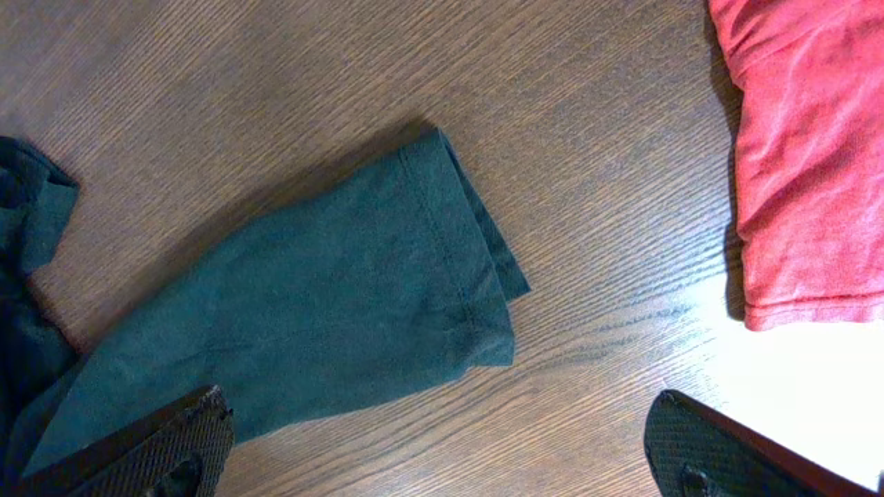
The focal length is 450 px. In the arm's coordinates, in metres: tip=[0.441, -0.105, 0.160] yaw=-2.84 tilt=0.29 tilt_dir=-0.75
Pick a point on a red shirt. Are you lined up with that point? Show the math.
Red shirt: at (810, 152)
Spot straight below the gripper: (480, 259)
Offset right in the picture ≈ 0.159 m
Offset up in the picture ≈ 0.059 m
Picture right, in the arm's axes = (cos(yaw), sin(yaw)) = (cos(-2.84), sin(-2.84)) = (-0.955, -0.297)
Picture up, in the arm's axes = (-sin(yaw), cos(yaw)) = (0.297, -0.955)
Move = offset right · picture right + offset up · picture up = 0.159 · (-0.955, -0.297) + 0.059 · (0.297, -0.955) = (-0.134, -0.104) m
Target = tip + move = (0.441, -0.105) + (-0.134, -0.104) = (0.307, -0.209) m
Distance to move = √((-0.134)² + (-0.104)²) = 0.170 m
Lined up (within 0.02 m)? 0.170 ≥ 0.02, so no
